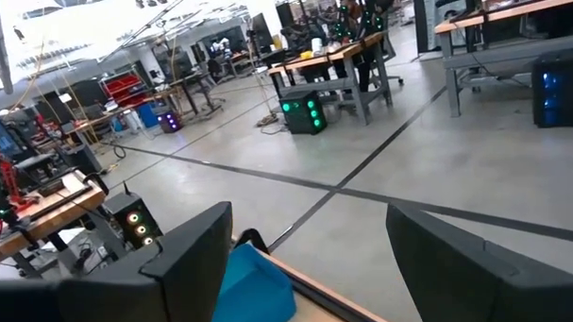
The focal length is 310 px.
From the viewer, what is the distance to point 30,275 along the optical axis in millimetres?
2477

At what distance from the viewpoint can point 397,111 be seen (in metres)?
3.42

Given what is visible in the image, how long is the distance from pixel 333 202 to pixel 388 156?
70.4 cm

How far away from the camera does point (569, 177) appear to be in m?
1.72

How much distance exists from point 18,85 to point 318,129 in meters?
4.75

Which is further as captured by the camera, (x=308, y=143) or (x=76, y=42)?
(x=76, y=42)

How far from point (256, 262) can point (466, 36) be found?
2.72 metres

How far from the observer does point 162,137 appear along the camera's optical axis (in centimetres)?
618.1

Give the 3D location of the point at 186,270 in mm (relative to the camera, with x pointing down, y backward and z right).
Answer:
(25, -68, -22)

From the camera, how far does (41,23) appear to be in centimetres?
456.4

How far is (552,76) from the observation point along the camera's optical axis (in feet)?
6.67

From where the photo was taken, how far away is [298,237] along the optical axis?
208.6 cm

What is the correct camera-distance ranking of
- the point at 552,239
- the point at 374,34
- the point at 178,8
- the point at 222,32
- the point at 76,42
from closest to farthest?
1. the point at 552,239
2. the point at 374,34
3. the point at 76,42
4. the point at 178,8
5. the point at 222,32

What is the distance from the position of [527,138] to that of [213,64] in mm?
5416

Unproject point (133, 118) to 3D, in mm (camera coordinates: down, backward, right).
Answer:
(-879, -6309, -3168)

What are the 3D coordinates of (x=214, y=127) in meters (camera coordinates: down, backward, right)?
(-0.628, -5.663, -1.327)

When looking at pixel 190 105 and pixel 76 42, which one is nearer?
pixel 76 42

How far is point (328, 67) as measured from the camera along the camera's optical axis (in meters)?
3.52

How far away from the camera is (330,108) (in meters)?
3.91

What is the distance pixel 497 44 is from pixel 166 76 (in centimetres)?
535.2

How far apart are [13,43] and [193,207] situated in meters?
4.04

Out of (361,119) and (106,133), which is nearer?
(361,119)

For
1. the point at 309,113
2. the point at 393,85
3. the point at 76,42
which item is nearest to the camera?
the point at 309,113
